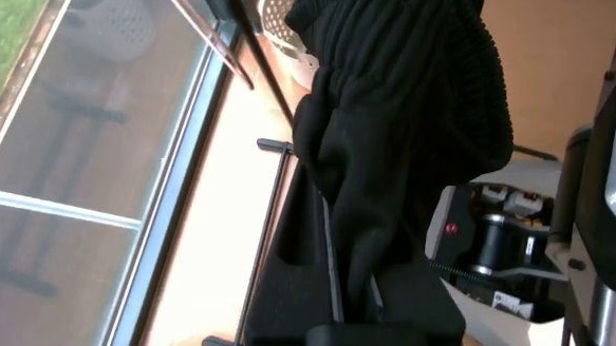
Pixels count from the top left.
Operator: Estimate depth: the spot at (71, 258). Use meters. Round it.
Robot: 1.00 meters, roughly.
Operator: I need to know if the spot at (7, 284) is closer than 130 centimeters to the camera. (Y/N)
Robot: Y
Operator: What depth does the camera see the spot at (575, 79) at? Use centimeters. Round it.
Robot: I'd estimate 125 centimeters.
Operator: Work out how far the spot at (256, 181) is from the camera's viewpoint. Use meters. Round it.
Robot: 1.27 meters, roughly.
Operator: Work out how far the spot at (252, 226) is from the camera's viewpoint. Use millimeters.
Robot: It's about 1223 millimeters away.
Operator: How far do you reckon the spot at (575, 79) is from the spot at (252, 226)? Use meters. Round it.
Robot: My estimate is 1.29 meters.
